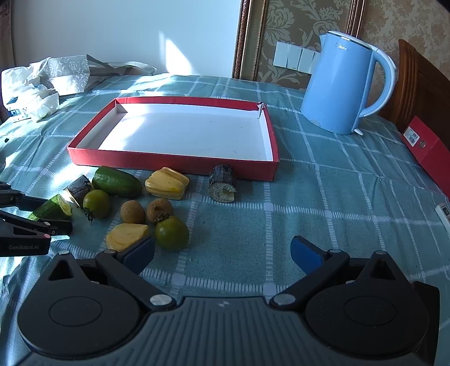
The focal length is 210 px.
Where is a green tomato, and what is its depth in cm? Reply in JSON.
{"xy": [172, 231], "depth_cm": 19.3}
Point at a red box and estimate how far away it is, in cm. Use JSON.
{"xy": [136, 122], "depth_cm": 36.9}
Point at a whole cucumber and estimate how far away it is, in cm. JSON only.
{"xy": [116, 182], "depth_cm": 23.1}
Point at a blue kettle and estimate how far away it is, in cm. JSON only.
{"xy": [336, 93], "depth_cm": 38.2}
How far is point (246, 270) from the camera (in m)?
0.20
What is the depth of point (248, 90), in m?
0.54
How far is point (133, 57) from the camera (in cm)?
68.5
